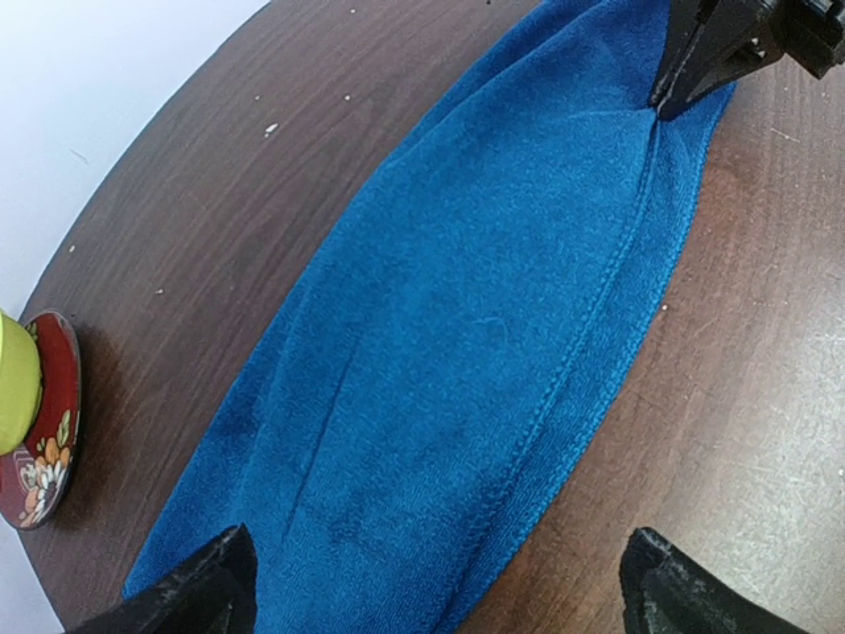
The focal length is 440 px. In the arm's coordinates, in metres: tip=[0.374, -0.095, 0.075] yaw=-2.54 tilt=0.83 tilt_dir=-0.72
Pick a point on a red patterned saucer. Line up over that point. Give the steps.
Red patterned saucer: at (54, 441)
Spot straight below the gripper: (481, 537)
Error right in the picture: about -0.276 m
Error up in the picture: about 0.022 m
Picture right, in the arm's axes = (cos(yaw), sin(yaw)) = (cos(-2.54), sin(-2.54)) = (-0.824, -0.566)
Picture up, in the arm's axes = (-sin(yaw), cos(yaw)) = (0.566, -0.824)
Move = error right * picture right + error up * picture up = -0.276 * (-0.824, -0.566) + 0.022 * (0.566, -0.824) = (0.240, 0.138) m
New position = tip + move = (0.374, -0.095) + (0.240, 0.138) = (0.614, 0.043) m
Distance to move = sqrt(0.240^2 + 0.138^2) = 0.277 m
Already lined up (within 0.02 m)? 0.277 >= 0.02, so no
